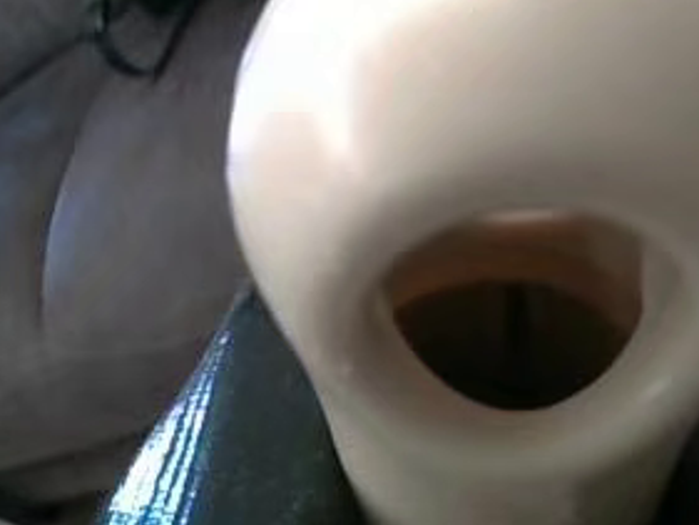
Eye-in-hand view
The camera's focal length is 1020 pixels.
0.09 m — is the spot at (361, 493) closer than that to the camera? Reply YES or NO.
YES
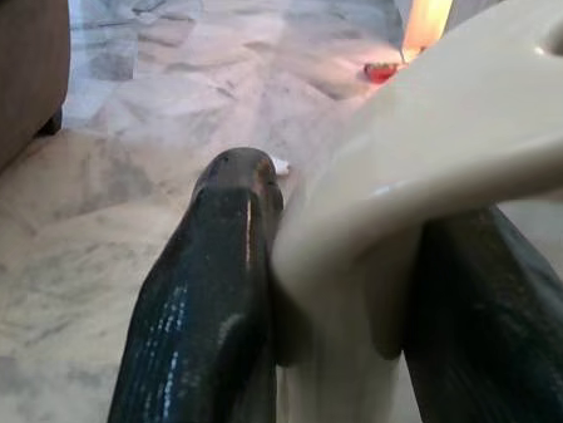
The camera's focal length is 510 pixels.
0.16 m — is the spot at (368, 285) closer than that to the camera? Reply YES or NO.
YES
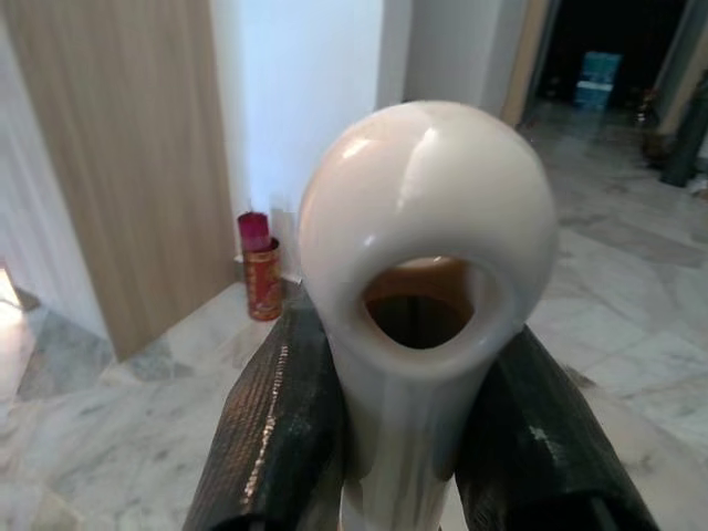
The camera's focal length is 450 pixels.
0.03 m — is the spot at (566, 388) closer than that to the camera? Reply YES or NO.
NO
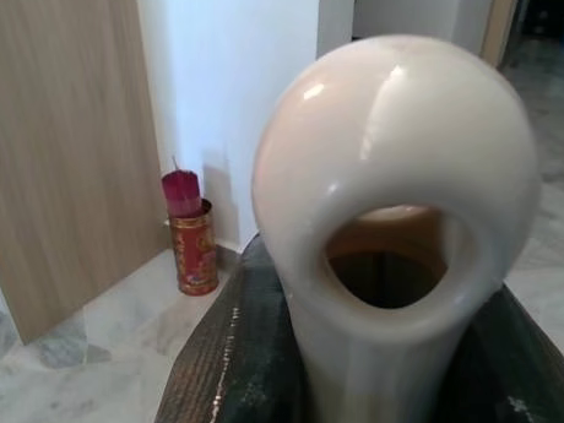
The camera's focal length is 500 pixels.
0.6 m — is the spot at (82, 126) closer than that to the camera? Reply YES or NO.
NO
